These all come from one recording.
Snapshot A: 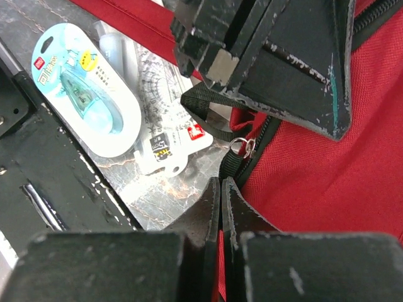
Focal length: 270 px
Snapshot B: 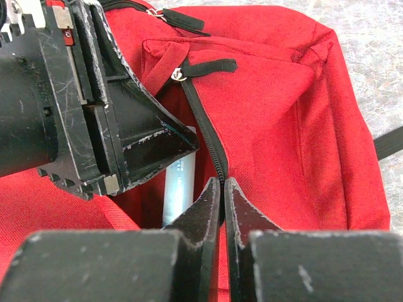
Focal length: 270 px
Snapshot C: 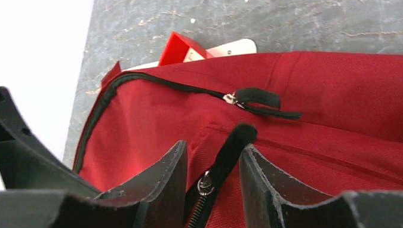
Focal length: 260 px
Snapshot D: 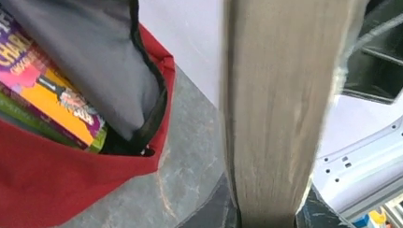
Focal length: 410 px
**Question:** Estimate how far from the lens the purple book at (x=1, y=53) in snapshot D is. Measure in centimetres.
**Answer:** 45.9

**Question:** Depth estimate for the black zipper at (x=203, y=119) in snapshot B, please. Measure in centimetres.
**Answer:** 18.4

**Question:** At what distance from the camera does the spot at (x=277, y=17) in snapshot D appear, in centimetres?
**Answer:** 7.2

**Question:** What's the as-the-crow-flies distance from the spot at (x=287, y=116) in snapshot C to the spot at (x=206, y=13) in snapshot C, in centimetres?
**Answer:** 23.5

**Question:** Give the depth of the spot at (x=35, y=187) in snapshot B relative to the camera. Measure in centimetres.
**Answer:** 24.3

